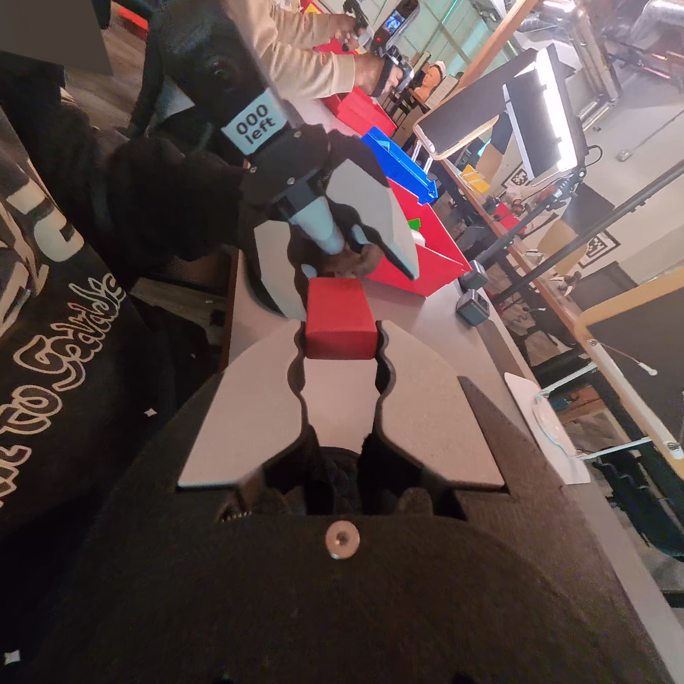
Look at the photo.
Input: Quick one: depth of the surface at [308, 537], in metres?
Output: 0.050 m
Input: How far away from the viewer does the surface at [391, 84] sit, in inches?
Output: 32.1 in
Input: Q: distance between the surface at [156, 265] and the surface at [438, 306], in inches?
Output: 20.3 in
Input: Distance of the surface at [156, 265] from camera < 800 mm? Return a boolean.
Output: true
